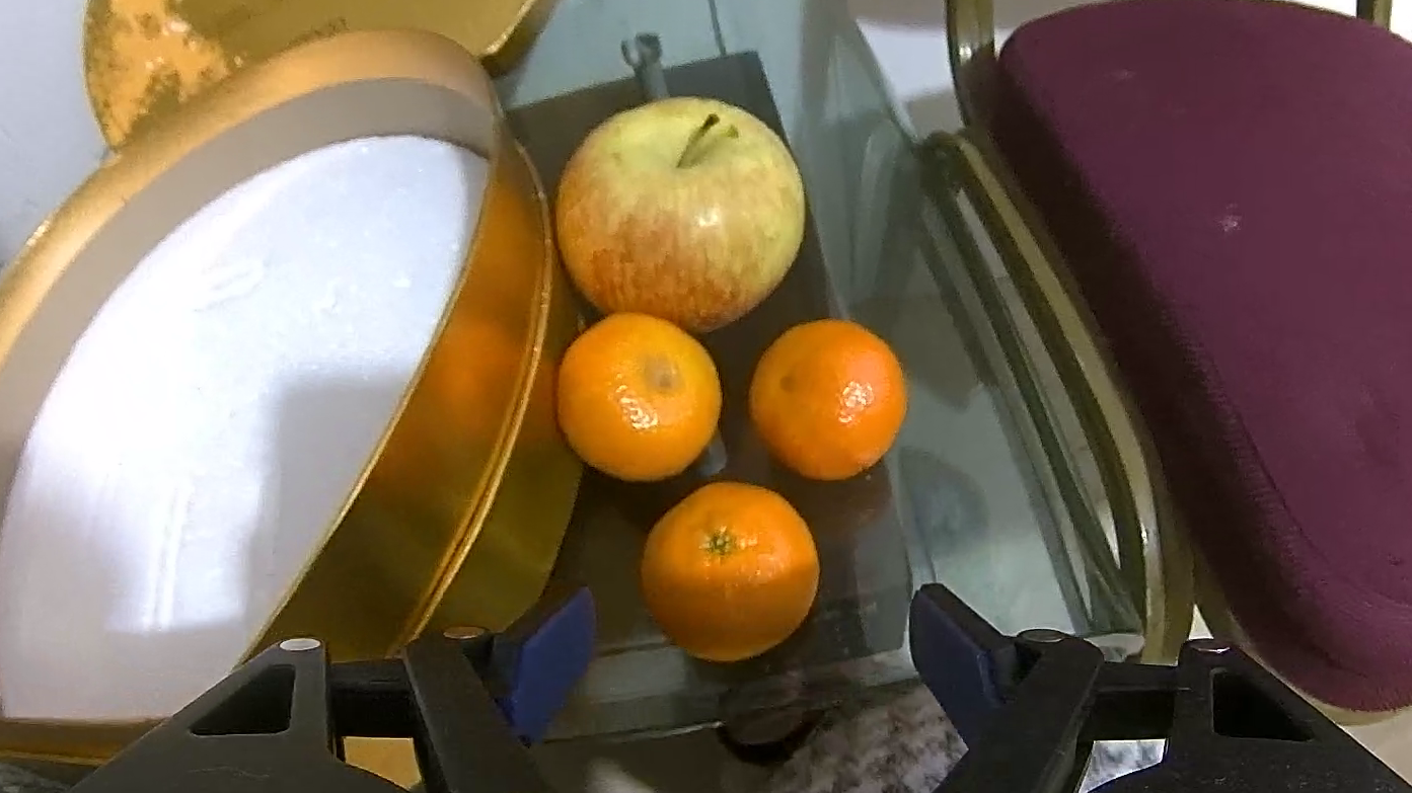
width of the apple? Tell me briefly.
Maybe 0.076 m.
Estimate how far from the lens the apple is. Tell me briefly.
0.207 m, roughly.
